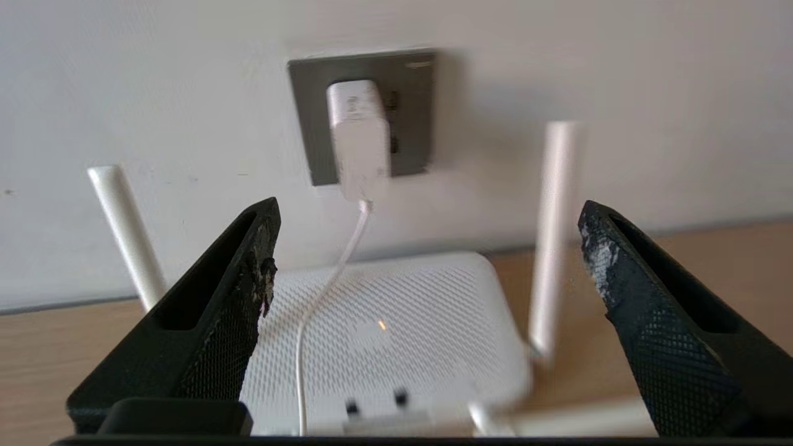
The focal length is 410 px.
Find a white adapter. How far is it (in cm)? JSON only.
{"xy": [359, 122], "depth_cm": 19.4}
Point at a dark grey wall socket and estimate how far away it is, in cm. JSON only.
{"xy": [400, 70], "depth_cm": 23.9}
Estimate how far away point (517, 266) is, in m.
0.353
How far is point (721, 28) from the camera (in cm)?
26.3
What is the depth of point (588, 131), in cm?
30.0
